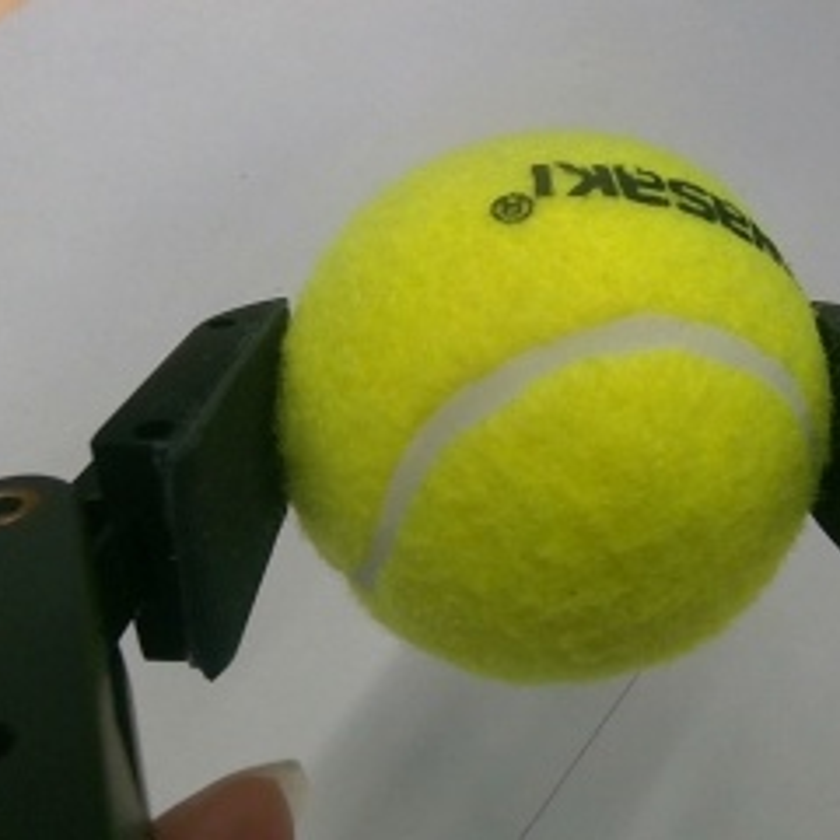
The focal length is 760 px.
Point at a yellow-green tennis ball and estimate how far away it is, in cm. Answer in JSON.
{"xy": [554, 397], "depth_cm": 6.1}
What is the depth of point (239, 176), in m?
0.246
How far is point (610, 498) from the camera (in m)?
0.064
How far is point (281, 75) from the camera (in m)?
0.263
